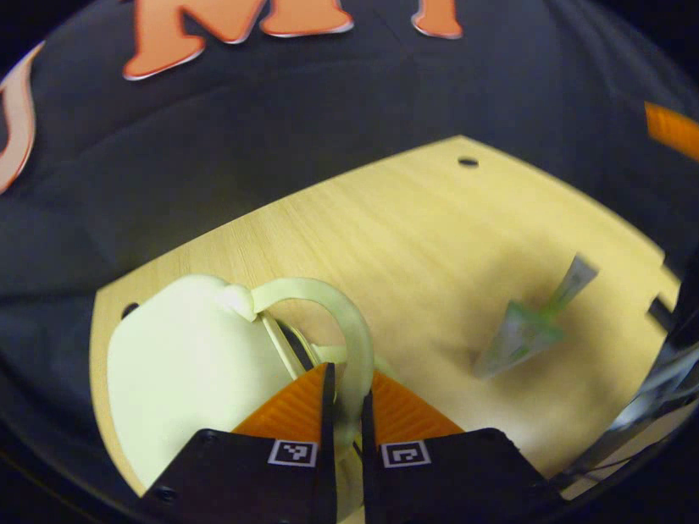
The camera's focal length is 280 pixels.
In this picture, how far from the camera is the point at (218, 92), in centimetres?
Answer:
32.6
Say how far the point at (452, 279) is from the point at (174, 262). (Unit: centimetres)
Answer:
59.0
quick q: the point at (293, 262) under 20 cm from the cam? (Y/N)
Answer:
N
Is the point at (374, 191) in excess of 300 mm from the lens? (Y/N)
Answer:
Y
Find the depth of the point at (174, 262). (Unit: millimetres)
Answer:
539
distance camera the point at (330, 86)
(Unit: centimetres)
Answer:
41.1
